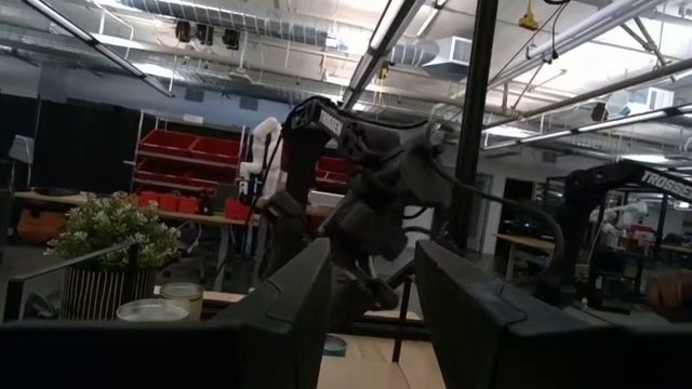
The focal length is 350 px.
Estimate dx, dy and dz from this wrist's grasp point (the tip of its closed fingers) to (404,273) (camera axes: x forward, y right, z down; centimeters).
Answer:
(61.3, 10.6, 13.8)

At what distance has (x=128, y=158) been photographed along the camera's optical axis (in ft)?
11.598

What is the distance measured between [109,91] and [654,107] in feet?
20.230

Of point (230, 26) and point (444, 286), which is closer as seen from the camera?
point (444, 286)

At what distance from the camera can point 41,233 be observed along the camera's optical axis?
336.3 cm

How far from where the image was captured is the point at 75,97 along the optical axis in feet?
13.715

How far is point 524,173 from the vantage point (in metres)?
4.776

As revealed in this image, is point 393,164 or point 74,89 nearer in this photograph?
point 393,164

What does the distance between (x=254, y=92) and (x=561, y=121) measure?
3929 millimetres

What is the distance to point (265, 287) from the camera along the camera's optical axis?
2.80 inches

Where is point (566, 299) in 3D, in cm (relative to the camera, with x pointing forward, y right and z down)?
(76.8, 48.1, 22.6)

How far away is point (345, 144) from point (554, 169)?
5.186 m

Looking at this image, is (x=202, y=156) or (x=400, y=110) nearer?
(x=202, y=156)

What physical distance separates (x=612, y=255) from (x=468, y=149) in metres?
3.985

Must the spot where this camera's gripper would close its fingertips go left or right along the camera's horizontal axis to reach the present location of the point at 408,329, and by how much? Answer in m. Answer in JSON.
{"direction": "right", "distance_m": 0.120}

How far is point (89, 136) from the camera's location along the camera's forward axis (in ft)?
11.426

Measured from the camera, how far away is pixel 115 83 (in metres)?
4.344

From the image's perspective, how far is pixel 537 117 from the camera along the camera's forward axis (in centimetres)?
428.9

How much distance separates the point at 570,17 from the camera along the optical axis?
2.632 metres

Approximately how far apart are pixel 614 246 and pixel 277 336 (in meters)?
4.675

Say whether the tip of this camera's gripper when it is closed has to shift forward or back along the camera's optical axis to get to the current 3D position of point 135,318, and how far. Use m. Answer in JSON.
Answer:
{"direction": "forward", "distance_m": 0.229}

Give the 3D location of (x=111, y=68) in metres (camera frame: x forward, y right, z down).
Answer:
(4.337, -2.958, -1.615)

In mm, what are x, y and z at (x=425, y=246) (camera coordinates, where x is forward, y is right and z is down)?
(99, 22, 14)

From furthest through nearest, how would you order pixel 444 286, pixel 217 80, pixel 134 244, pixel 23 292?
pixel 217 80
pixel 134 244
pixel 23 292
pixel 444 286

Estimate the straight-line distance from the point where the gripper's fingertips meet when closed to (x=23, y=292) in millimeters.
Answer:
351

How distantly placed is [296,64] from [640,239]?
4.243m

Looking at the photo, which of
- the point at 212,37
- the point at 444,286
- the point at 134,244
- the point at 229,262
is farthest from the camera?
the point at 212,37
